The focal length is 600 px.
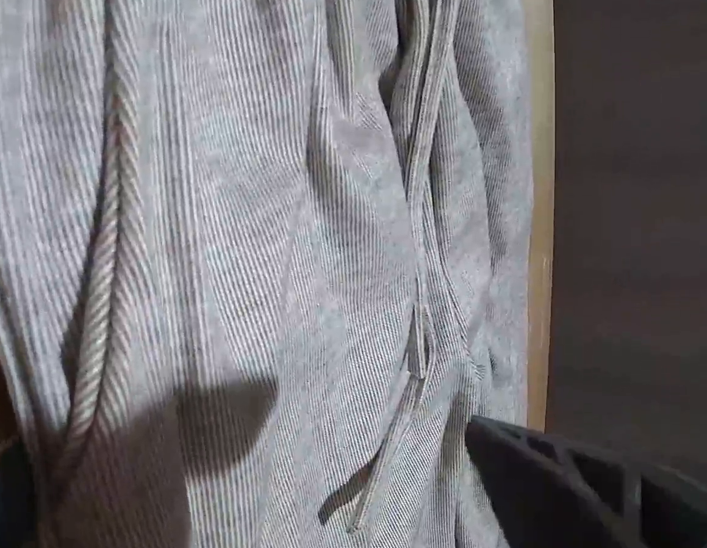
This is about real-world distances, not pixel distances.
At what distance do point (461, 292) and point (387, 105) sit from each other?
10.0 cm

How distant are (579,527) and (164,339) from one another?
0.087 meters

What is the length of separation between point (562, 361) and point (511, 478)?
1.214 m

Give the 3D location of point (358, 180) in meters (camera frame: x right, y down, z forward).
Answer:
(0.002, -0.030, 0.191)

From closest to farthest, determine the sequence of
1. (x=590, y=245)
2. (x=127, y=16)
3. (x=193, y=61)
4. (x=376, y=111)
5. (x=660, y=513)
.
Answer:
(x=660, y=513) < (x=127, y=16) < (x=193, y=61) < (x=376, y=111) < (x=590, y=245)

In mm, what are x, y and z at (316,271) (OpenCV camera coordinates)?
(-11, -1, 193)

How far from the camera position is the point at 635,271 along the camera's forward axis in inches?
43.17

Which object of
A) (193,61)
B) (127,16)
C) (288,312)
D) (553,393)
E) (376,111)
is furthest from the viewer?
(553,393)

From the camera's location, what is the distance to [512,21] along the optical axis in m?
0.322

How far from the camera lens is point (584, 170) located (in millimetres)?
1065

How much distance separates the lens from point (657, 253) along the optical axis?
1.068m

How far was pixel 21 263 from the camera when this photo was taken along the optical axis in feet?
0.319

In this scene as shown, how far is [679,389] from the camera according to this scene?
114.8 cm

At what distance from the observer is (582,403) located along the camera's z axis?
125.7cm

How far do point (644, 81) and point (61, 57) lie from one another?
1.048m

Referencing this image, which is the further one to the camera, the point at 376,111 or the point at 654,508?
the point at 376,111

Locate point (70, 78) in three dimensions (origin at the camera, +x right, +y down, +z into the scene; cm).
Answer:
(-5.1, -3.6, 10.0)

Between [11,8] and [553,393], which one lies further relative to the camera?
[553,393]

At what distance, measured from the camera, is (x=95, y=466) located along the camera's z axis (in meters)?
0.111

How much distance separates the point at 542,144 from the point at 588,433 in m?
0.946

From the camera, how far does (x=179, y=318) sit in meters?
0.131

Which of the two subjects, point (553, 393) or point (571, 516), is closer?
point (571, 516)

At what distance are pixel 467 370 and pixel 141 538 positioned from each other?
19.7 centimetres
